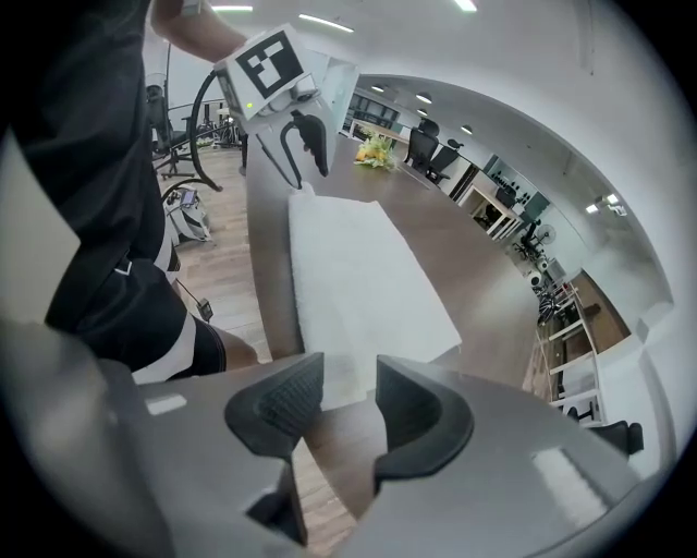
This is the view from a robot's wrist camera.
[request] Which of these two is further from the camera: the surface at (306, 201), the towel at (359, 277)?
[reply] The surface at (306, 201).
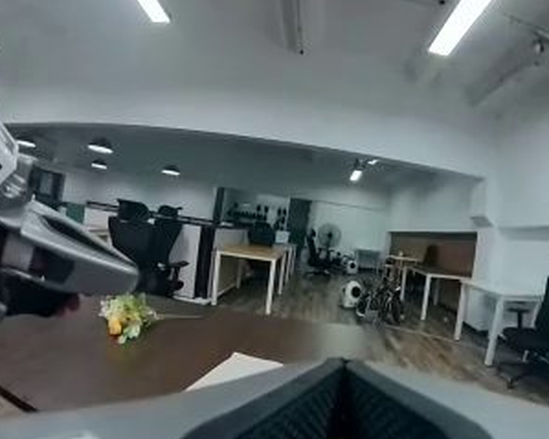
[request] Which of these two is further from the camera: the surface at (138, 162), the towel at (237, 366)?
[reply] The surface at (138, 162).
